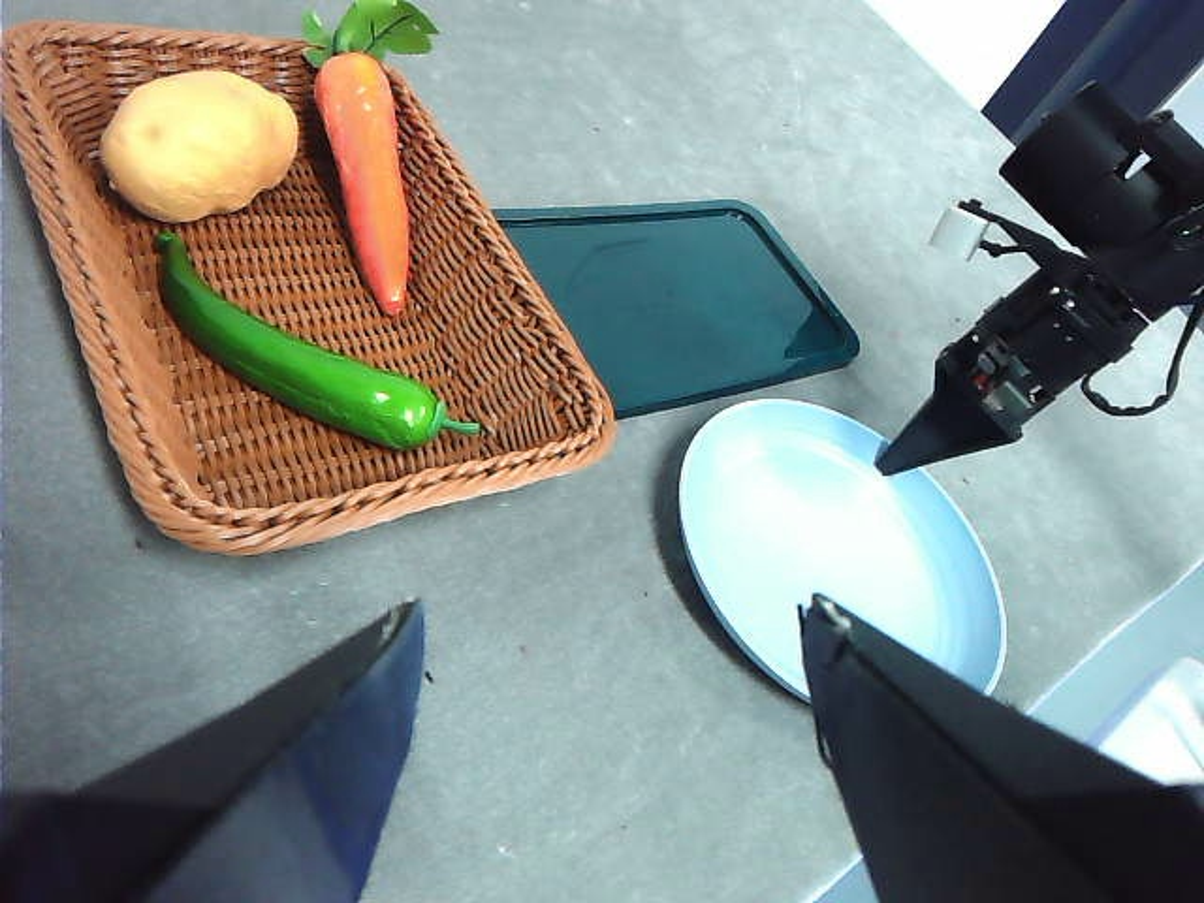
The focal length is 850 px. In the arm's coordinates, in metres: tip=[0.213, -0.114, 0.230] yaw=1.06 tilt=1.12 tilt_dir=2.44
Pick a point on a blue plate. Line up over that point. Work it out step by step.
Blue plate: pixel (826, 567)
Where the gripper would land: below the image
Offset right in the image ≈ 0.207 m
Offset up in the image ≈ 0.199 m
Image right, in the arm's axes = (cos(yaw), sin(yaw)) = (cos(1.06), sin(1.06)) = (0.489, 0.872)
Image up, in the arm's axes = (-sin(yaw), cos(yaw)) = (-0.872, 0.489)
Move = offset right × image right + offset up × image up = 0.207 × (0.489, 0.872) + 0.199 × (-0.872, 0.489) = (-0.072, 0.278) m
New position = tip + move = (0.213, -0.114) + (-0.072, 0.278) = (0.141, 0.164) m
Length of the move = √((-0.072)² + 0.278²) = 0.287 m
Lined up before the move (within 0.02 m)? 0.287 ≥ 0.02, so no
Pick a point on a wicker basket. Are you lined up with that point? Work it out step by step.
Wicker basket: pixel (377, 505)
Where the gripper would land: below the image
Offset right in the image ≈ -0.037 m
Offset up in the image ≈ 0.125 m
Image right, in the arm's axes = (cos(yaw), sin(yaw)) = (cos(1.06), sin(1.06)) = (0.489, 0.872)
Image up, in the arm's axes = (-sin(yaw), cos(yaw)) = (-0.872, 0.489)
Move = offset right × image right + offset up × image up = -0.037 × (0.489, 0.872) + 0.125 × (-0.872, 0.489) = (-0.127, 0.029) m
New position = tip + move = (0.213, -0.114) + (-0.127, 0.029) = (0.086, -0.085) m
Length of the move = √((-0.127)² + 0.029²) = 0.130 m
Lined up (within 0.02 m)? 0.130 ≥ 0.02, so no
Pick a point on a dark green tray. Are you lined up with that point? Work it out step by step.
Dark green tray: pixel (678, 300)
Where the gripper would land: below the image
Offset right in the image ≈ 0.122 m
Offset up in the image ≈ 0.380 m
Image right, in the arm's axes = (cos(yaw), sin(yaw)) = (cos(1.06), sin(1.06)) = (0.489, 0.872)
Image up, in the arm's axes = (-sin(yaw), cos(yaw)) = (-0.872, 0.489)
Move = offset right × image right + offset up × image up = 0.122 × (0.489, 0.872) + 0.380 × (-0.872, 0.489) = (-0.272, 0.292) m
New position = tip + move = (0.213, -0.114) + (-0.272, 0.292) = (-0.059, 0.178) m
Length of the move = √((-0.272)² + 0.292²) = 0.399 m
Lined up (within 0.02 m)? 0.399 ≥ 0.02, so no
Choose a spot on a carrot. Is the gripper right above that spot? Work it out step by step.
Carrot: pixel (367, 158)
Where the gripper would land: below the image
Offset right in the image ≈ -0.079 m
Offset up in the image ≈ 0.331 m
Image right, in the arm's axes = (cos(yaw), sin(yaw)) = (cos(1.06), sin(1.06)) = (0.489, 0.872)
Image up, in the arm's axes = (-sin(yaw), cos(yaw)) = (-0.872, 0.489)
Move = offset right × image right + offset up × image up = -0.079 × (0.489, 0.872) + 0.331 × (-0.872, 0.489) = (-0.327, 0.093) m
New position = tip + move = (0.213, -0.114) + (-0.327, 0.093) = (-0.114, -0.021) m
Length of the move = √((-0.327)² + 0.093²) = 0.340 m
Lined up (within 0.02 m)? 0.340 ≥ 0.02, so no
